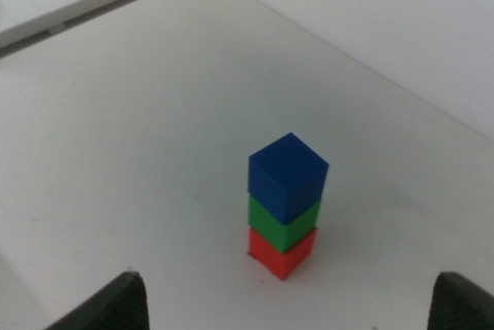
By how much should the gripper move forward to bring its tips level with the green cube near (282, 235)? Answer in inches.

~11.3 in

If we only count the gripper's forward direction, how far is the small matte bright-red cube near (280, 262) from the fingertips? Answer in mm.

~313 mm

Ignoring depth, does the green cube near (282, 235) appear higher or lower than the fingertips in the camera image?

higher

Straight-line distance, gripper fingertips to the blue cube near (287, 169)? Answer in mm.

~274 mm

